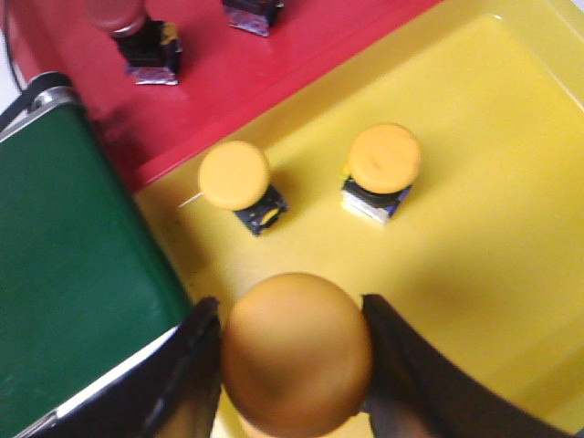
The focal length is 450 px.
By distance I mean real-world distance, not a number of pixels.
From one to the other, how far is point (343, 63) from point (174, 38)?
121mm

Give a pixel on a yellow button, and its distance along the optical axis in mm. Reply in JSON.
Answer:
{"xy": [297, 356], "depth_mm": 96}

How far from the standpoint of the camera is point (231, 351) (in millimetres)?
100

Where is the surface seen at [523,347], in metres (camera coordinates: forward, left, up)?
(0.267, -0.138, -0.082)

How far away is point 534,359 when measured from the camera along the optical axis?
26.4cm

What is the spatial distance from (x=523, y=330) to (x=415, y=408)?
9.21 inches

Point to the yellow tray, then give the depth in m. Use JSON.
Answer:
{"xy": [493, 182], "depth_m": 0.294}

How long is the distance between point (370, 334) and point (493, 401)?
34 millimetres

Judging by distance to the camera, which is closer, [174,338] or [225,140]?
[174,338]

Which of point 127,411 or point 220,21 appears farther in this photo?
point 220,21

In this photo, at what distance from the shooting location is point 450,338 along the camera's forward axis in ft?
0.89

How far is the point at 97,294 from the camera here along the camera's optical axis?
0.24 meters

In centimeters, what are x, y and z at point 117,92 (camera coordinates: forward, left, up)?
(34.1, 12.9, 8.7)

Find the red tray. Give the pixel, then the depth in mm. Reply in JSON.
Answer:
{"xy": [273, 63], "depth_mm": 333}

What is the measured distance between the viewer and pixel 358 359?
0.315 ft

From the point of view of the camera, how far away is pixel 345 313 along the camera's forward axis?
10.0 cm

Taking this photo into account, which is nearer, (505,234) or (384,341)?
(384,341)

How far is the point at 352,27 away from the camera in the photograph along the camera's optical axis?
1.092 feet

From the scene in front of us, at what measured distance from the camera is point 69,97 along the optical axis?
27.1cm

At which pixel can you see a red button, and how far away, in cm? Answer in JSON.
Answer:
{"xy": [124, 14], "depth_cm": 26.9}

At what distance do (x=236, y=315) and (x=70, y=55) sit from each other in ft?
1.08
